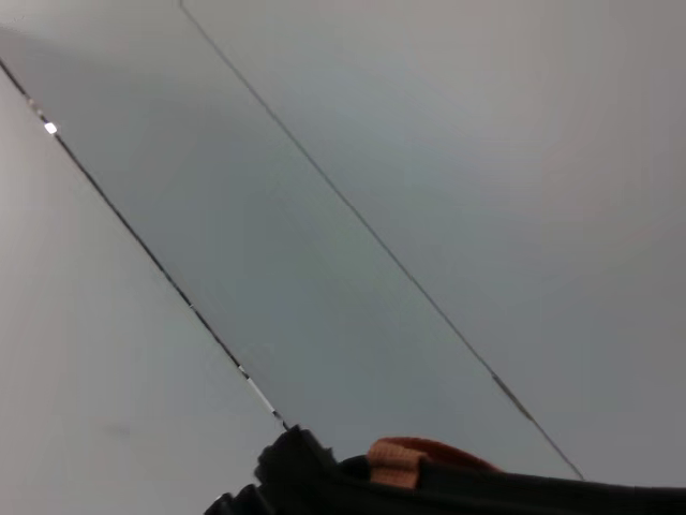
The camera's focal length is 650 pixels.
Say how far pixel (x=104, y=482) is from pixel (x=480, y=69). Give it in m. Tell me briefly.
Best guess: 0.656 metres.
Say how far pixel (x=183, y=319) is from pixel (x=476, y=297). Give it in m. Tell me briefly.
Best guess: 0.507 metres.
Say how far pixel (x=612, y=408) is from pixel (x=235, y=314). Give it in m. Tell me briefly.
Best guess: 0.499 metres.
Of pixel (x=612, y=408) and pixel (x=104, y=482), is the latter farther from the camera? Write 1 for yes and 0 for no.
1
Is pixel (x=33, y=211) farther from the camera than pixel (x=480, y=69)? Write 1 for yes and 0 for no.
1
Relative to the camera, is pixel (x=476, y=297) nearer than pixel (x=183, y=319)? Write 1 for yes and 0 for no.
1
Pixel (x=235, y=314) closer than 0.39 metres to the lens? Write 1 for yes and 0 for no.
0
